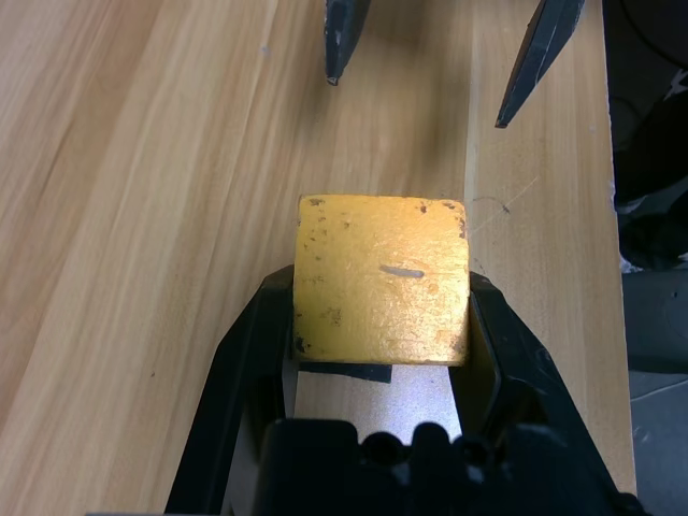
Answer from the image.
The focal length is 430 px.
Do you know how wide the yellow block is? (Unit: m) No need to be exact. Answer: 0.04 m.
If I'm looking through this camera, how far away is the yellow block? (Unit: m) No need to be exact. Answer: 0.10 m.
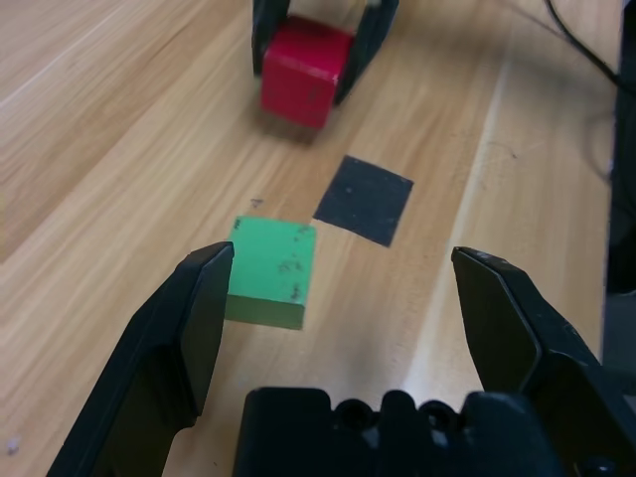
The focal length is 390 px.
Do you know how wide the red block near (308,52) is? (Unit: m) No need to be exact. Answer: 0.04 m.
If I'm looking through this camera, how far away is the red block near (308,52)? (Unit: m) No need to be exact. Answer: 0.20 m.
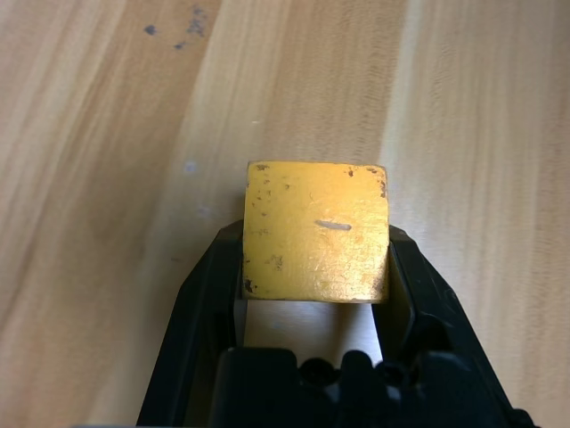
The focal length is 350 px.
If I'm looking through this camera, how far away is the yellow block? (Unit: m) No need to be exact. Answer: 0.10 m.
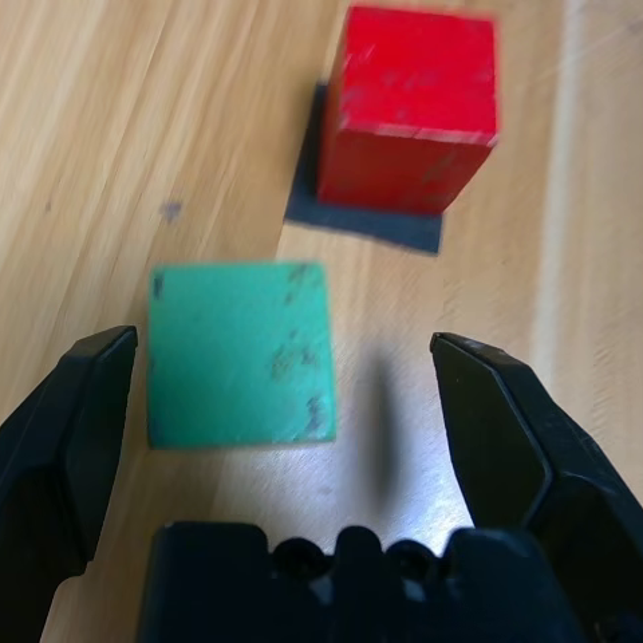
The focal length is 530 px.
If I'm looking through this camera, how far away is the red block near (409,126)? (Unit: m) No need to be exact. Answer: 0.13 m.
